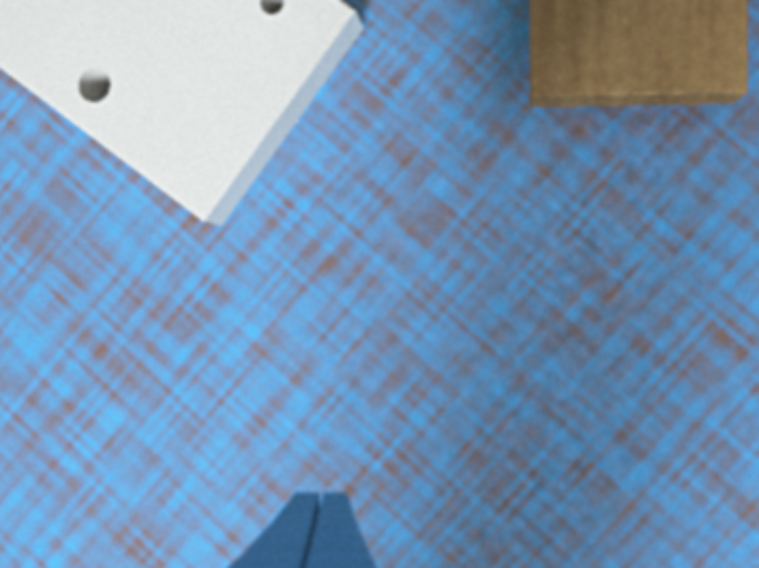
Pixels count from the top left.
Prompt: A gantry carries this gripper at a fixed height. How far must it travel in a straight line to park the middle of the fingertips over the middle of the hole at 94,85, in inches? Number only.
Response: 4.6

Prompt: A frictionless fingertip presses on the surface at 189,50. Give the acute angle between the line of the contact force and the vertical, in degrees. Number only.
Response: 0

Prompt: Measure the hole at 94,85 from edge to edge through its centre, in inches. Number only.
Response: 0.3

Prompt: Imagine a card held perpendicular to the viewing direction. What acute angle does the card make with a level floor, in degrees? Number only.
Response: 8

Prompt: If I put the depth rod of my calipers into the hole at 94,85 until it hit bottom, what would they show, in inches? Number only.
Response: 0.5

